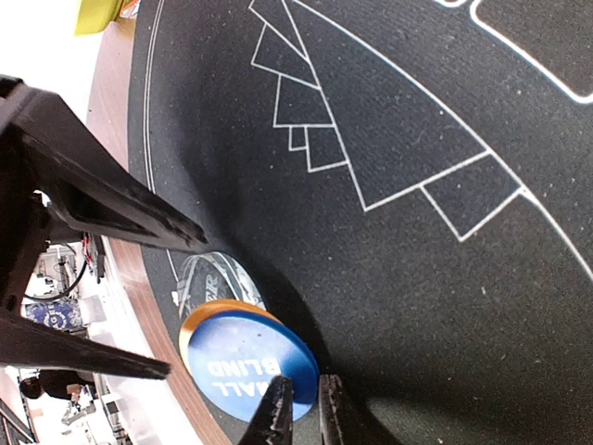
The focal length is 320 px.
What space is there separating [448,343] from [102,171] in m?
0.110

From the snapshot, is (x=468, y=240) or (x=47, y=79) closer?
(x=468, y=240)

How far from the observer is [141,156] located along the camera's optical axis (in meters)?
0.194

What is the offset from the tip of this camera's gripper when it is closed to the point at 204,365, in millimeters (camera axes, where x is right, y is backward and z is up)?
(-36, -8, 3)

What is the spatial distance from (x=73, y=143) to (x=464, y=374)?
0.421ft

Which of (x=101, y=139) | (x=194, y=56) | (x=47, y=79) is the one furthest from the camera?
(x=47, y=79)

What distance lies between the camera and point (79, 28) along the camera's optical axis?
0.252 m

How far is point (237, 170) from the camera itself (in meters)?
0.114

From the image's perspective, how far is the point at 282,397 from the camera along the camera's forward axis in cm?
7.8

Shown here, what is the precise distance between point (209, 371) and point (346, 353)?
50 mm

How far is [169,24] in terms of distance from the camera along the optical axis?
0.157 m

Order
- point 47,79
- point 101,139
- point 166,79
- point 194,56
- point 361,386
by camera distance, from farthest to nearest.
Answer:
point 47,79 > point 101,139 > point 166,79 > point 194,56 > point 361,386

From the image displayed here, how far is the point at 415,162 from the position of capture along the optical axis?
0.068m

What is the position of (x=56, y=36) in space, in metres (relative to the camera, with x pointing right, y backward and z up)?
(-0.377, -0.327, 0.283)

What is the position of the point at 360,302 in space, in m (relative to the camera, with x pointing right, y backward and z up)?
(0.016, -0.081, -0.022)

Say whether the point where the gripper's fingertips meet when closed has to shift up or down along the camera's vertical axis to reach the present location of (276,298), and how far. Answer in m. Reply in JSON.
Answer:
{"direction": "up", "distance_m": 0.028}

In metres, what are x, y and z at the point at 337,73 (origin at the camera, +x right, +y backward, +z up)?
(0.010, -0.080, 0.040)

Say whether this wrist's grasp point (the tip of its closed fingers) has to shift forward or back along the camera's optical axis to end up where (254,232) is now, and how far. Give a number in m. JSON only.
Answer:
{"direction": "forward", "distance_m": 0.018}

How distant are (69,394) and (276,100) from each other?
2.947 meters

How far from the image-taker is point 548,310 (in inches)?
1.90

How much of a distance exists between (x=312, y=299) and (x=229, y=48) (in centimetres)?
10.2

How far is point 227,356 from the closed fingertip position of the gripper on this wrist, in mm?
28

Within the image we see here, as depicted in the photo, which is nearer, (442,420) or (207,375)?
(442,420)

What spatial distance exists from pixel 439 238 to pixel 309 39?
0.224 feet

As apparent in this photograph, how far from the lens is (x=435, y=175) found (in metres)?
0.065

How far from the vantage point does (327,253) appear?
0.088 metres

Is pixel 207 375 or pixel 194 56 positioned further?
pixel 194 56
